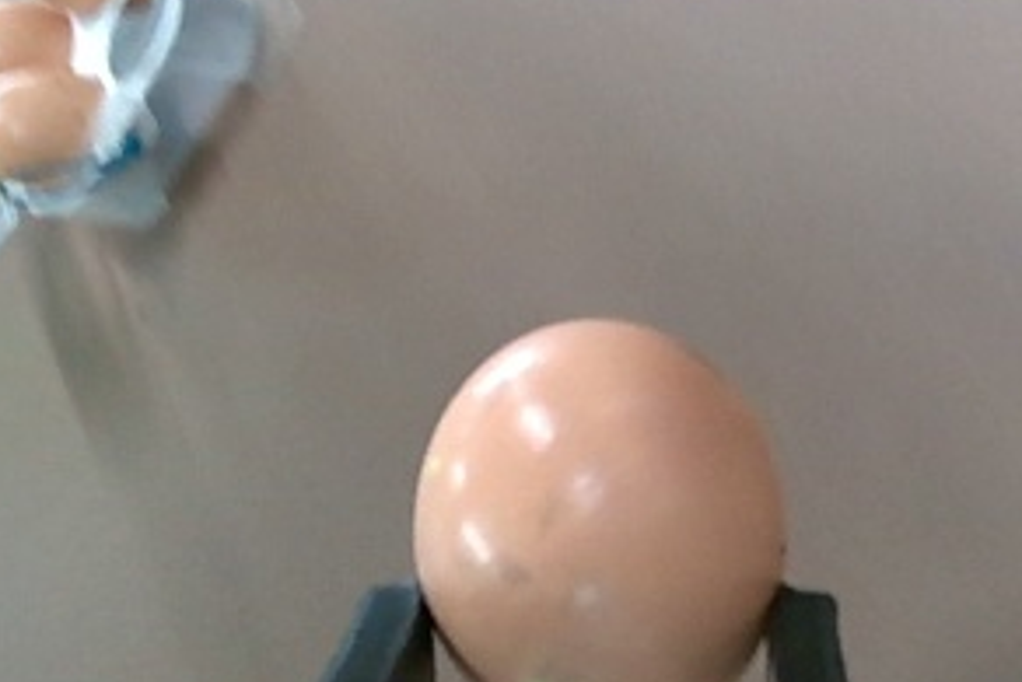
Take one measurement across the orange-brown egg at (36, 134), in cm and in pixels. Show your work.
Actual size: about 3.5 cm
Opposite edges: (36, 71), (36, 176)
Size in pixels = 176 - 71 = 105 px
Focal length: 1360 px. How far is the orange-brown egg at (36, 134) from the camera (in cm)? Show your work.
Depth = focal length * actual size / size in pixels = 1360 * 3.5 / 105 = 45.3 cm
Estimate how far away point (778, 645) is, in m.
0.143
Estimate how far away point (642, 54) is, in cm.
33.1
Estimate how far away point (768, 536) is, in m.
0.161
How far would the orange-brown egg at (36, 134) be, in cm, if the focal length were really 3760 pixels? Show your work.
Depth = focal length * actual size / size in pixels = 3760 * 3.5 / 105 = 125.3 cm
